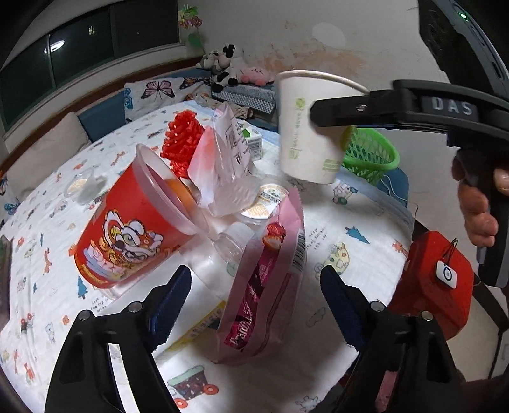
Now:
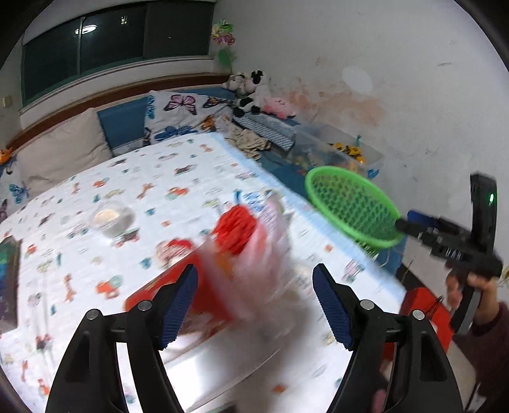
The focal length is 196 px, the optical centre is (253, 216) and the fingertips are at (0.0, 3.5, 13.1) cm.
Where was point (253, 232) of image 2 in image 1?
[201, 137]
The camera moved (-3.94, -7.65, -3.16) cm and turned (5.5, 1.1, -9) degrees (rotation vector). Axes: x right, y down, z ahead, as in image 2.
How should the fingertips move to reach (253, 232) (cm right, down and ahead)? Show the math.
In image 1: (201, 137)
Lens distortion: too large to triangulate
Estimated depth ≈ 18.3 cm
Right of the camera = (x − centre x) × depth / focal length = (253 − 253) × 18.3 / 196 = 0.0 cm
Down from the camera = (y − centre y) × depth / focal length = (232 − 216) × 18.3 / 196 = 1.5 cm
Offset = (right, down, depth) − fingertips = (0.0, 1.5, 18.3) − (0.0, 3.5, 13.1) = (0.0, -2.0, 5.2) cm
Would the fingertips close on that exact spot? no
